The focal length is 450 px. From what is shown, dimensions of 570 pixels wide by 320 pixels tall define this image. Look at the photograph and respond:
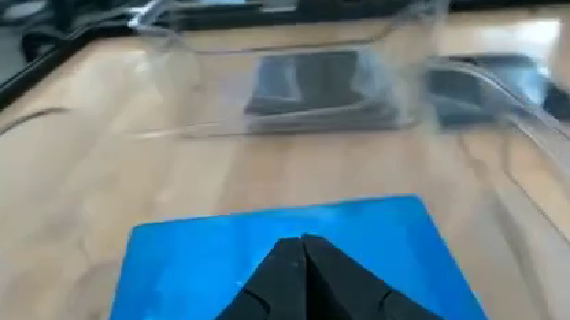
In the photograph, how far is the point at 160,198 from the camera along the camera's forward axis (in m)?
0.332

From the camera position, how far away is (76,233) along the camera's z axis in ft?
0.995

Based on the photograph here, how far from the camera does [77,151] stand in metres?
0.402

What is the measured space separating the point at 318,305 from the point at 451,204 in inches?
9.66

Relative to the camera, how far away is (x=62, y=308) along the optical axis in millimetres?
248

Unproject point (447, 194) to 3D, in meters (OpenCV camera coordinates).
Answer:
(0.112, 0.024, 0.315)

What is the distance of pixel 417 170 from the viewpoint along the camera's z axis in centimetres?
34.3

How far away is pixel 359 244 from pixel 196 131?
0.677 feet

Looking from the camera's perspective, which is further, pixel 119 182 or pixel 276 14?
pixel 276 14

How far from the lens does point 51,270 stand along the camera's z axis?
0.900ft

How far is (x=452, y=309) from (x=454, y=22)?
497 mm

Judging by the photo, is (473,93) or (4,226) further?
(473,93)

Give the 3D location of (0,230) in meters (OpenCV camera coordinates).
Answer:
(-0.210, 0.052, 0.311)

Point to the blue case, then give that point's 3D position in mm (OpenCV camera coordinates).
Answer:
[224, 260], at (-37, 61, 267)

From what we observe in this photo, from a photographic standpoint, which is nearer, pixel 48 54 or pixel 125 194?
pixel 125 194

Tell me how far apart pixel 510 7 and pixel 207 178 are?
1.768 ft

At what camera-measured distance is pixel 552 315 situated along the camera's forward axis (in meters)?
0.229

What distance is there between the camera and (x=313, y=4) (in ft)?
2.154
